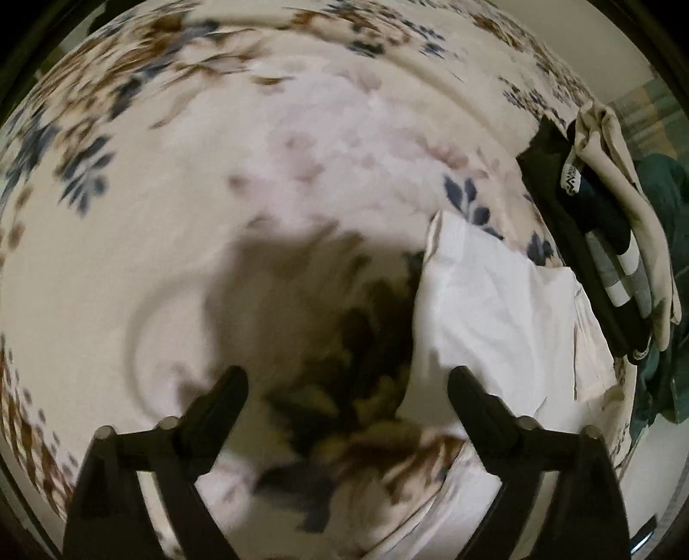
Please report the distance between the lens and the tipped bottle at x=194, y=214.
not in this picture
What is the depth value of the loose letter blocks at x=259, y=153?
no loose letter blocks in this image
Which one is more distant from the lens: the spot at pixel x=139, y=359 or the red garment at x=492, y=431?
not found
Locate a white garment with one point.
x=495, y=318
